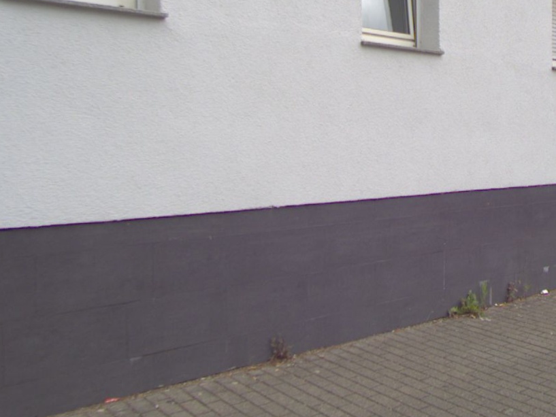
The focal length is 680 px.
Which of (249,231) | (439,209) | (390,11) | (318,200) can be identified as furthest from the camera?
(390,11)

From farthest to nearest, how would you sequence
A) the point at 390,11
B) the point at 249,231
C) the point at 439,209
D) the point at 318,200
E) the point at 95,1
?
the point at 390,11 > the point at 439,209 > the point at 318,200 > the point at 249,231 > the point at 95,1

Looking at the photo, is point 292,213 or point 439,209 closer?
point 292,213

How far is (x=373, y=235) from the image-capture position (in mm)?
4849

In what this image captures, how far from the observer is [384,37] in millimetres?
5140

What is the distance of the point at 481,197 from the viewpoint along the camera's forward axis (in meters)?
5.51

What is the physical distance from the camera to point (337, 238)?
4.65 metres

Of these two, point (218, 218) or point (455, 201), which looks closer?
point (218, 218)

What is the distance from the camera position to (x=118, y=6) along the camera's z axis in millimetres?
4048

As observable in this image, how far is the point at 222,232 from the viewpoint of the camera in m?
4.20

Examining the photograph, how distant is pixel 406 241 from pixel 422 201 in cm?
33

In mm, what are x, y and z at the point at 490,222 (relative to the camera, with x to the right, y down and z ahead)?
(1819, 121, 5613)

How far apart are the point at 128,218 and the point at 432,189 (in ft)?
7.80

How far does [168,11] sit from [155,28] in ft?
0.43

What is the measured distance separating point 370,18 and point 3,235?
3.54 m

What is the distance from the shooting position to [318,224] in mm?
4598

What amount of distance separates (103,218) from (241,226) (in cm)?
83

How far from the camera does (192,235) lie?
408 centimetres

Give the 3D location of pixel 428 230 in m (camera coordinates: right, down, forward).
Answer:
(1.18, 0.17, 5.18)

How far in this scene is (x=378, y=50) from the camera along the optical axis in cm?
479

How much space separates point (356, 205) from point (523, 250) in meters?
2.04

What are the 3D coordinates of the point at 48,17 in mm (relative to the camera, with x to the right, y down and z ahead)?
(-1143, -941, 3621)
